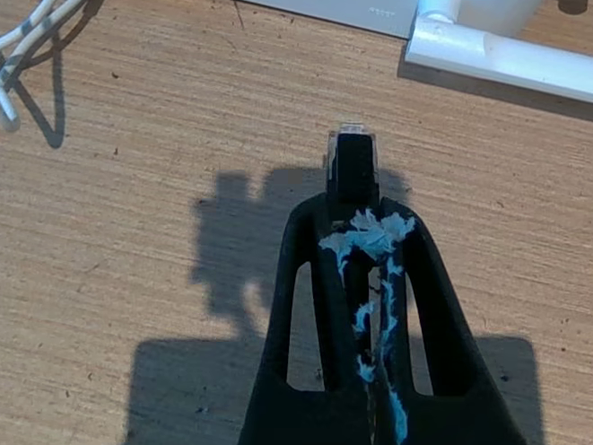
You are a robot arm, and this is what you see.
less depth (pixel x=96, y=414 vs pixel x=511, y=136):
pixel x=96, y=414
distance pixel x=83, y=398 to pixel x=511, y=136:
153mm
measured depth of pixel x=536, y=336:
167mm
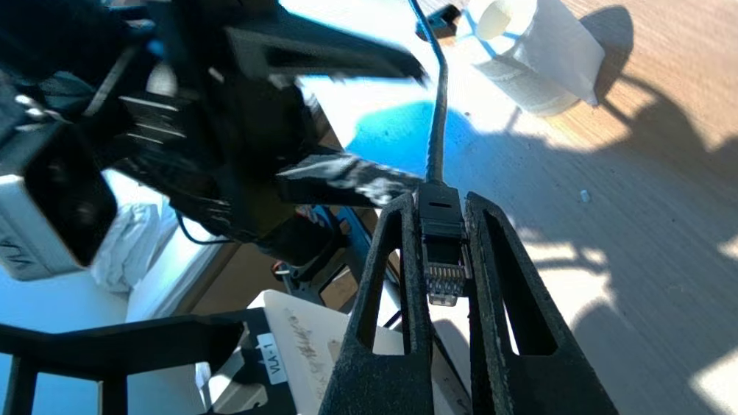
less depth (pixel x=179, y=285 vs the table at x=700, y=202):
the table at x=700, y=202
distance the table at x=700, y=202 to pixel x=88, y=207:
345mm
measured depth of pixel x=88, y=207:
175mm
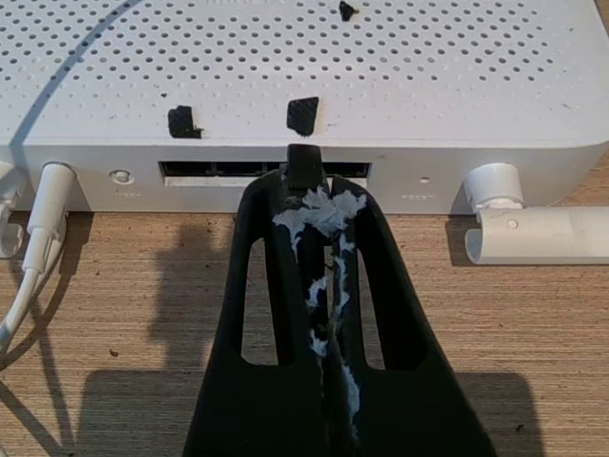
distance pixel x=106, y=204 to the router at x=256, y=53:
60mm
measured depth of pixel x=263, y=392:
78mm
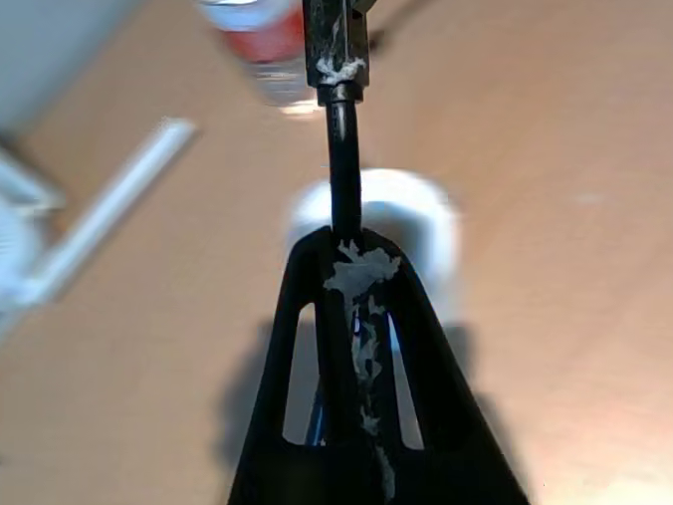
distance pixel x=71, y=118 to pixel x=165, y=285:
229mm
measured depth of pixel x=202, y=47:
627mm
